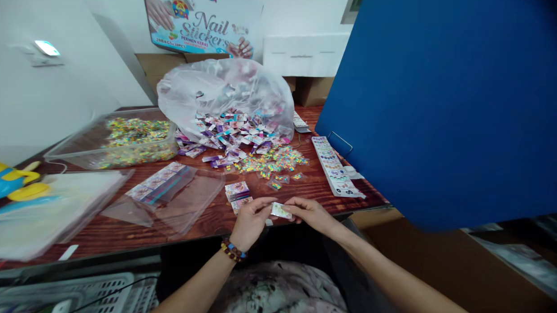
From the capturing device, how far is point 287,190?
1.476 feet

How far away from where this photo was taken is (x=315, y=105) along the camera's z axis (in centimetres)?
111.4

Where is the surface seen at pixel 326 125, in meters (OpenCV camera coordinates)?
(0.205, -0.182, 0.659)

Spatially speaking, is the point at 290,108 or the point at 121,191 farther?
the point at 290,108

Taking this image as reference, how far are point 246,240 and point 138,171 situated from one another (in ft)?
1.683

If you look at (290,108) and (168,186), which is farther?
(290,108)

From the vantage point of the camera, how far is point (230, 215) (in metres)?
0.361

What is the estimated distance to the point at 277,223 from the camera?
36.2 cm

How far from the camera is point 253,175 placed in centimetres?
47.6

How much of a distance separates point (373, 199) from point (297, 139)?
15.94 inches

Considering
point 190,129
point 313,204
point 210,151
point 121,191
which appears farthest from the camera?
point 210,151

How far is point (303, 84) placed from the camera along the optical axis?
3.170ft

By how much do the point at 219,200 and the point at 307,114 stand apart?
2.892 ft

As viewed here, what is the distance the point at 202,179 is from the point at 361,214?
48.6cm

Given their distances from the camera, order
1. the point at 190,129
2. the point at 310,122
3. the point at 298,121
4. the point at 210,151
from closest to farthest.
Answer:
1. the point at 190,129
2. the point at 210,151
3. the point at 298,121
4. the point at 310,122

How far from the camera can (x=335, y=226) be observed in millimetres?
282

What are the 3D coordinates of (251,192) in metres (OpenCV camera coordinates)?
(-0.082, 0.147, 0.426)

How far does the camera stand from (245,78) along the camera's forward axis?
0.660m

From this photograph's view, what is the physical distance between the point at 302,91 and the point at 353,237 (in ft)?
3.566

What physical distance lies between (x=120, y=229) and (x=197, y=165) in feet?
0.939

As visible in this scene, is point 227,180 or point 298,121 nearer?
point 227,180

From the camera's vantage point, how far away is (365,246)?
267mm

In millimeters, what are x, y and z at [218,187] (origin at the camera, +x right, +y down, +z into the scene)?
(-190, 129, 423)
